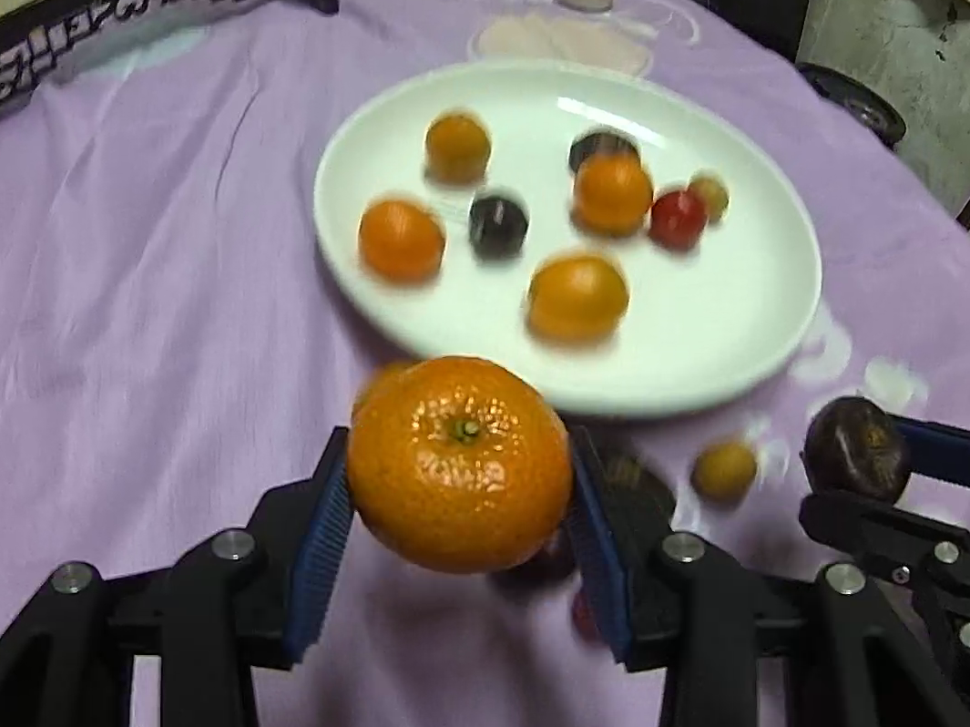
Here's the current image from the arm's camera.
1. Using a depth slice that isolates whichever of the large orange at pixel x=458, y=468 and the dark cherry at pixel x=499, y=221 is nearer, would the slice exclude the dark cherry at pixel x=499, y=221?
yes
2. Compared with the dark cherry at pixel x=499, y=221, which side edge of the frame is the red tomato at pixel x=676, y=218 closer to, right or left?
right
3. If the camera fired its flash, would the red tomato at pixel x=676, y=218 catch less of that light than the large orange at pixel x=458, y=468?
yes
